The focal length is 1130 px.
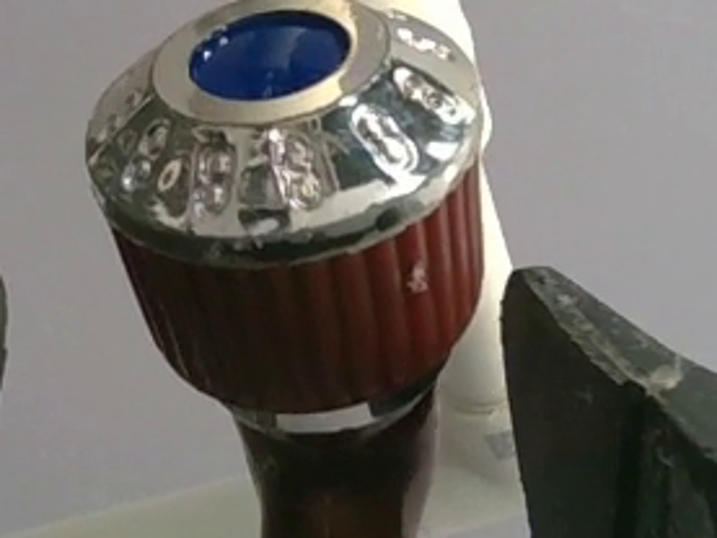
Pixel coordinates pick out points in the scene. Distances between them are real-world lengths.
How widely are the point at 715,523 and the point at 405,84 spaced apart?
0.045 metres

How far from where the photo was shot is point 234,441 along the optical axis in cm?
58.4

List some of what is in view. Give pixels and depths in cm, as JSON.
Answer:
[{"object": "reddish-brown faucet", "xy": [306, 221], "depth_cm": 9.4}]

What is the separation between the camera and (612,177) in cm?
53.1

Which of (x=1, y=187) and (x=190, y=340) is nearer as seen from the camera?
(x=190, y=340)

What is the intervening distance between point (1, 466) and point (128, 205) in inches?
20.64

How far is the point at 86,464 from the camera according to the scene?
586 mm

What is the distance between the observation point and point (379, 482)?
12.1 cm

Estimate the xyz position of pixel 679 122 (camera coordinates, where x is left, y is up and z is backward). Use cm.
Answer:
(-14.8, 6.8, -52.1)

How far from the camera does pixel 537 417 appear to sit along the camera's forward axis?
12.9 cm

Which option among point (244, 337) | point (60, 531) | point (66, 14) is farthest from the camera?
point (66, 14)

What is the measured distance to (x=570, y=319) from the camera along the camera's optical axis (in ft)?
0.391

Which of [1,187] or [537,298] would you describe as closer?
[537,298]

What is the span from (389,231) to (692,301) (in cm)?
48.2

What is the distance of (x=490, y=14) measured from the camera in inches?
19.93

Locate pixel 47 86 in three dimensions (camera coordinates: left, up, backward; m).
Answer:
(0.146, 0.086, -0.516)

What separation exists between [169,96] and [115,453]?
50.8 cm

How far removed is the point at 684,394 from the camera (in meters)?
0.099
